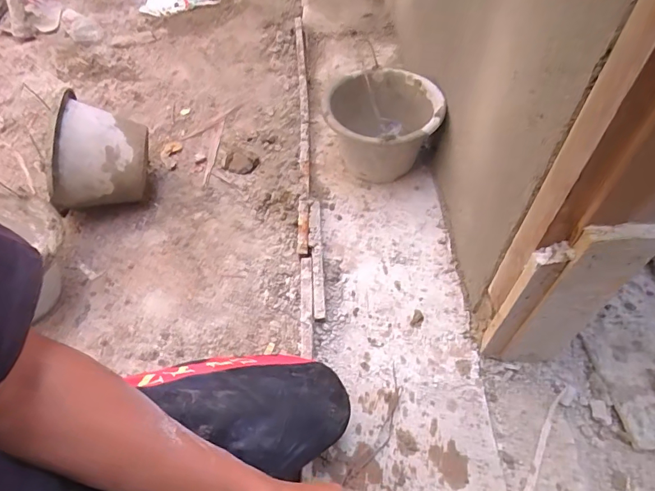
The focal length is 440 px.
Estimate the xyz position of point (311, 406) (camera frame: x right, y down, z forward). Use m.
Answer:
(-0.020, 0.201, 0.545)

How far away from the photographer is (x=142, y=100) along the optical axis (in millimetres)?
1300

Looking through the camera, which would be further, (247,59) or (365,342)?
(247,59)

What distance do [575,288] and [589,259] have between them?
0.063 m

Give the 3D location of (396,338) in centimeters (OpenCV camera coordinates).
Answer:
(12.3, 16.5, 77.3)

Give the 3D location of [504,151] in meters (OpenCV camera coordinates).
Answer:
(0.256, -0.135, 0.630)

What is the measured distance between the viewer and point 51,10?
5.166 ft

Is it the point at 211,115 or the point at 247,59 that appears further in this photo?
the point at 247,59

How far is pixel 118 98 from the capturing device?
1315 mm

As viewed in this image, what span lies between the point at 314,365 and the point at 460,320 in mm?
313

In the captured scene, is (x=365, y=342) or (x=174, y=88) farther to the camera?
(x=174, y=88)

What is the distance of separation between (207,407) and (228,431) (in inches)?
1.40

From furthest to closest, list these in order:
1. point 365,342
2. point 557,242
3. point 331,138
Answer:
point 331,138, point 365,342, point 557,242

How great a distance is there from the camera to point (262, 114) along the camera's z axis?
4.034ft

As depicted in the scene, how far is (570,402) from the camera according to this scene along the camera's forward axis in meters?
0.736

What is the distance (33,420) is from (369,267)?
2.037ft

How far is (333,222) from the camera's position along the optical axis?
0.922 meters

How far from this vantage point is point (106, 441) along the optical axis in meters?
0.351

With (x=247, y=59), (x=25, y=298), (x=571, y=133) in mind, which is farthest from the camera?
(x=247, y=59)

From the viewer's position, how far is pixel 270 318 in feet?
2.709

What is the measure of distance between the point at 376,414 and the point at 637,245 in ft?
1.426

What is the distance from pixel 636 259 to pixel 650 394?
0.390 metres

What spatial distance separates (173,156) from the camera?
1223 mm
